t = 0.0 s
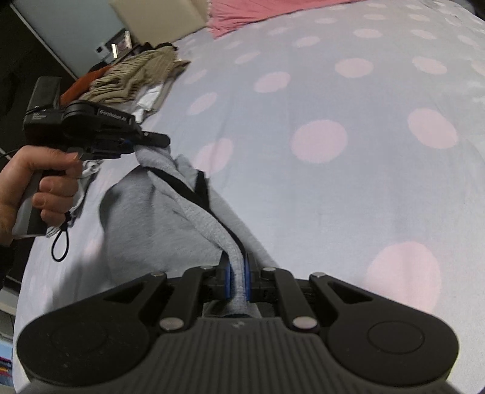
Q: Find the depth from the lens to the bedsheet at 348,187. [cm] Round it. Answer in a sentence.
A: The z-distance from the camera to the bedsheet at 348,187 is 21cm.
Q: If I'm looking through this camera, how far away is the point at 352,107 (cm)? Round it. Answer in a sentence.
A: The camera sees the point at 352,107 at a depth of 25cm.
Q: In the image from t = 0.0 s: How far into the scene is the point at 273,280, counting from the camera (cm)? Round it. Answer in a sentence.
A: The point at 273,280 has a depth from the camera of 9cm.
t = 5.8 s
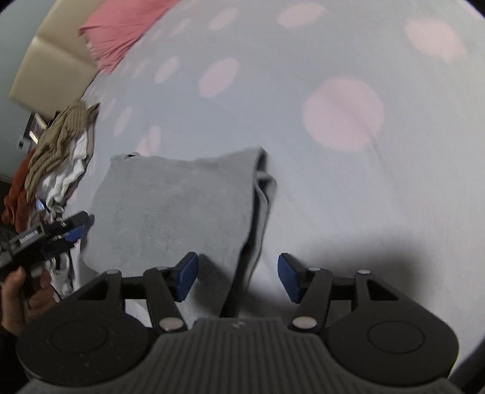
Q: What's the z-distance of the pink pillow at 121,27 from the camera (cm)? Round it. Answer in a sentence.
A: The pink pillow at 121,27 has a depth from the camera of 70cm.
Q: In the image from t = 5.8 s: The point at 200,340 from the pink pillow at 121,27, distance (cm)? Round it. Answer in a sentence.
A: The 3D distance between the point at 200,340 and the pink pillow at 121,27 comes to 118cm.
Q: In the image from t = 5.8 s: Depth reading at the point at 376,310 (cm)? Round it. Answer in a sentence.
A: The z-distance from the camera to the point at 376,310 is 6cm.
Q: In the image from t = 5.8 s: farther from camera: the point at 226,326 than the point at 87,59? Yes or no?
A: No.
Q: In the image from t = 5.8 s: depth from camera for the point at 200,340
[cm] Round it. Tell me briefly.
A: The point at 200,340 sits 5cm from the camera.
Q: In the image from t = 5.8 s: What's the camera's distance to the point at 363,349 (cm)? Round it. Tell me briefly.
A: From the lens, the point at 363,349 is about 4cm away.
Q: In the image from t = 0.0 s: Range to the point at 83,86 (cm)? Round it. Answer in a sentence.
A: Along the camera's viewing axis, the point at 83,86 is 58cm out.
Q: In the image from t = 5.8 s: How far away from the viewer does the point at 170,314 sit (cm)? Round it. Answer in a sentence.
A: Looking through the camera, the point at 170,314 is about 6cm away.
